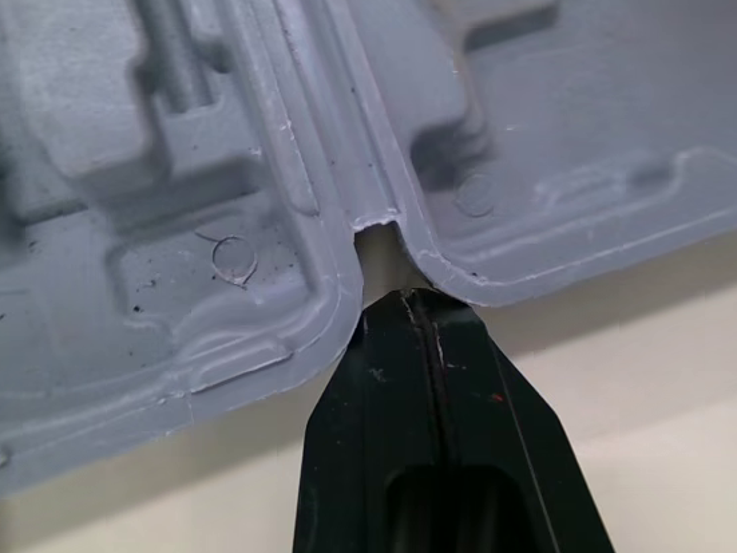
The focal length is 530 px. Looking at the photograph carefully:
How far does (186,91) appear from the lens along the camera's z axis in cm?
9.4

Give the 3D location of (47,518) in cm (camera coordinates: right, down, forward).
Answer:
(-5.8, 4.4, 9.5)

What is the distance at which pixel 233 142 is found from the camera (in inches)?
3.68

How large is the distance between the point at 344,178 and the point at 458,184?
0.03m

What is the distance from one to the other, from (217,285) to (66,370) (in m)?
0.03

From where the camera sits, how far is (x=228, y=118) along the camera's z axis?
9.4 centimetres

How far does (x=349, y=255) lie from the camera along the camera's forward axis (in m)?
0.08

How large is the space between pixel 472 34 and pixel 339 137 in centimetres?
4.1

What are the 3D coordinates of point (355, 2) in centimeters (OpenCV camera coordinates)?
(-0.2, -4.8, 9.0)

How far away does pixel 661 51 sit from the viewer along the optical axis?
0.12m

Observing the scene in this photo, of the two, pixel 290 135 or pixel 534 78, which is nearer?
pixel 290 135

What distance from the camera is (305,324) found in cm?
8.3

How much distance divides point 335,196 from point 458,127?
0.03 m

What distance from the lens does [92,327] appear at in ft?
0.32

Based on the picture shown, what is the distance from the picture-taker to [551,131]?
0.360 feet

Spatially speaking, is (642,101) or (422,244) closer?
(422,244)

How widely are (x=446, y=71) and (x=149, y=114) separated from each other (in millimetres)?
52

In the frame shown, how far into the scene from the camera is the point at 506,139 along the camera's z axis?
108 mm

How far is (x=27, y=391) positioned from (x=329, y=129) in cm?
7.0

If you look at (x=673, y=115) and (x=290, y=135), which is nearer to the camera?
(x=290, y=135)

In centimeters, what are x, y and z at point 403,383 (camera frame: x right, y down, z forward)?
(0.4, 1.4, 6.8)
